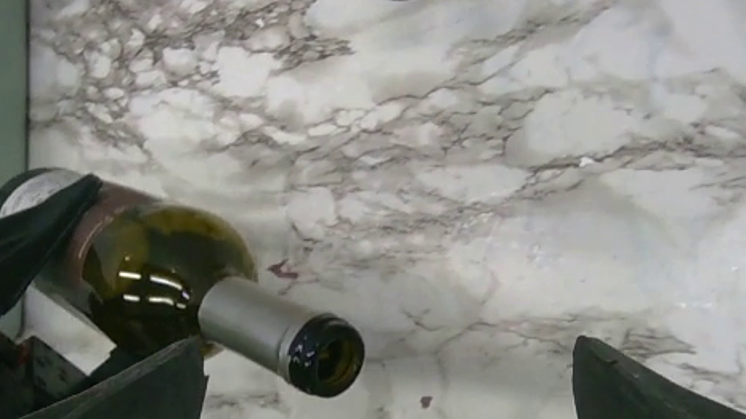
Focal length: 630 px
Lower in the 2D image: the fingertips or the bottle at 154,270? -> The fingertips are lower in the 2D image.
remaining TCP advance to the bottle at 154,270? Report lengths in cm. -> About 8.5 centimeters along the axis.
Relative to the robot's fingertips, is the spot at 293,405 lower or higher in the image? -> In the image, the spot at 293,405 appears lower than the robot's fingertips.
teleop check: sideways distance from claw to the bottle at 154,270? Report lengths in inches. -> Roughly 3.9 inches left for the bottle at 154,270.
